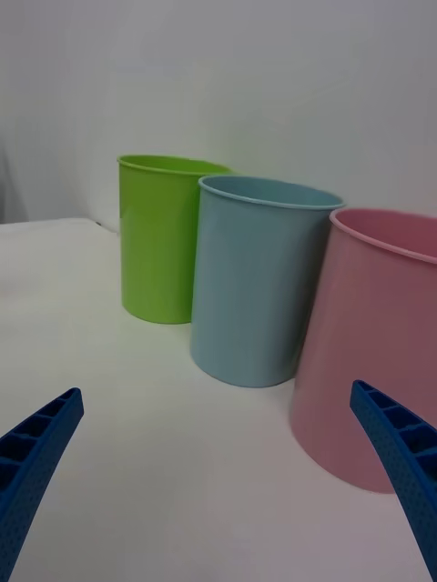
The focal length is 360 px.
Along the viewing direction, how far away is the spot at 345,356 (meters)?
0.293
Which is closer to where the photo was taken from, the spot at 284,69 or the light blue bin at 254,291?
light blue bin at 254,291
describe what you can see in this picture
three plain round bins stand in a row on a white surface, one lime green, one light blue and one pink. there's a pale wall behind them, and two blue gripper fingers poke in from the left and right edges.
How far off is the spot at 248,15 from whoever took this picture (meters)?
0.478
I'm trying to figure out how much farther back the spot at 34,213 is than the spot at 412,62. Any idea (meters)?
0.931
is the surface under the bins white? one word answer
yes
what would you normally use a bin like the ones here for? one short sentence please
it's normally used for holding trash or storing small things.
